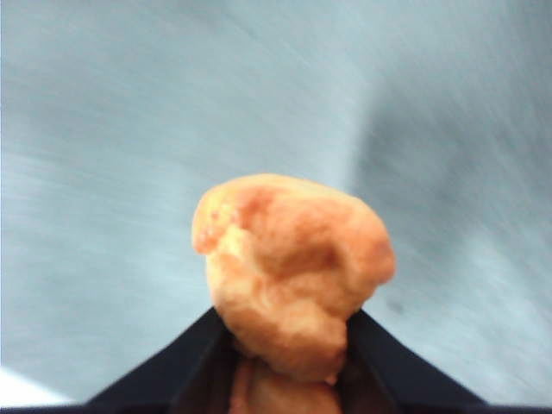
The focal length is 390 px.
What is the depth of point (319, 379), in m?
0.083
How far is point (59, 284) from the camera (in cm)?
27.0
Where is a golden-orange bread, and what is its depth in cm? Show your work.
Location: (297, 252)
Opposite edges: (194, 217), (358, 308)
Size in pixels = sqrt((358 - 194)^2 + (308 - 217)^2) = 188 px
True size ≈ 4.3 cm
Depth = focal length * true size / size in pixels = 390 * 4.3 / 188 = 8.9 cm
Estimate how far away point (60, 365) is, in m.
0.274
